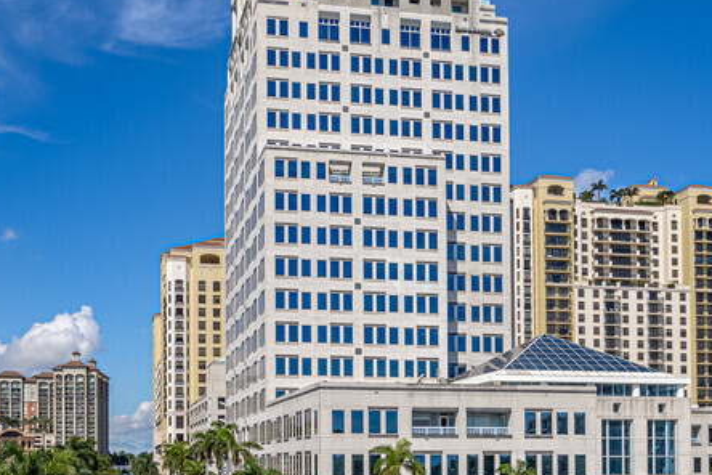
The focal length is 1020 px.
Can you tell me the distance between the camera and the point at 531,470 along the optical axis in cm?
7705

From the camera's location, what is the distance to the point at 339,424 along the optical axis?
79.3 m

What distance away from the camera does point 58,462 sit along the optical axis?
6100 centimetres

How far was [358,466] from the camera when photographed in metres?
79.3

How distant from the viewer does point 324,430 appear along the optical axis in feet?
259
